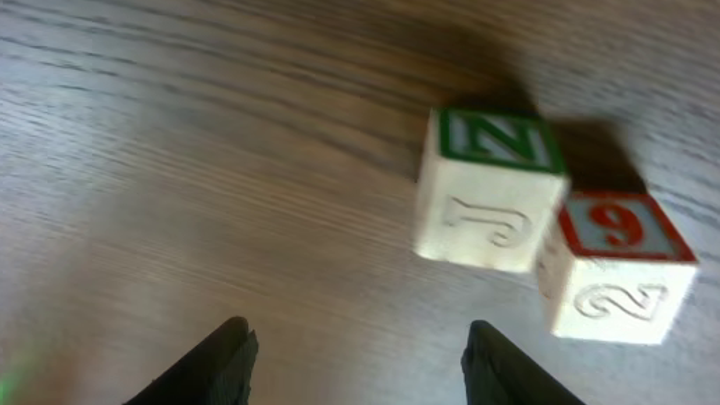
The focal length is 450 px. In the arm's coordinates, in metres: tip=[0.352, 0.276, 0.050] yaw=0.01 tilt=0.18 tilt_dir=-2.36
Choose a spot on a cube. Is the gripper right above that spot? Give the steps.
Cube: pixel (491, 176)
Where the gripper would land: (380, 190)
Gap right in the image ≈ 0.026 m
Gap up in the image ≈ 0.027 m
Image right, in the arm's axes = (cos(yaw), sin(yaw)) = (cos(0.01), sin(0.01)) = (1.000, 0.010)
Image up, in the arm's axes = (-sin(yaw), cos(yaw)) = (-0.010, 1.000)
Move = gap right * image right + gap up * image up = 0.026 * (1.000, 0.010) + 0.027 * (-0.010, 1.000) = (0.026, 0.027) m
New position = tip + move = (0.352, 0.276) + (0.026, 0.027) = (0.378, 0.303) m
Length of the move = sqrt(0.026^2 + 0.027^2) = 0.037 m
Lined up (within 0.02 m)? 0.037 >= 0.02, so no
